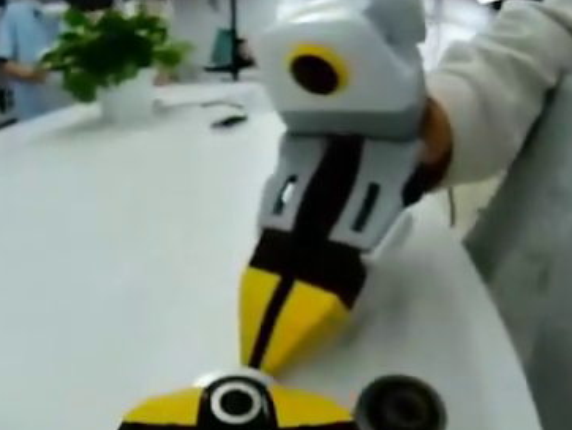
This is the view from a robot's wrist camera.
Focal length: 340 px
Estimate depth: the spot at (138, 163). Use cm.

~43.0 centimetres

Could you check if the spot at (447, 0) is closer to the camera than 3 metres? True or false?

false

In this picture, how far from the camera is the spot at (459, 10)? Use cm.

~377.7 centimetres

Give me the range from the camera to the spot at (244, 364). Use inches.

~5.5 inches

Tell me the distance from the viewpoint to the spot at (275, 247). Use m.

~0.160 metres

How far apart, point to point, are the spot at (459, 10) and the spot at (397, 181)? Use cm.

~536.0 centimetres

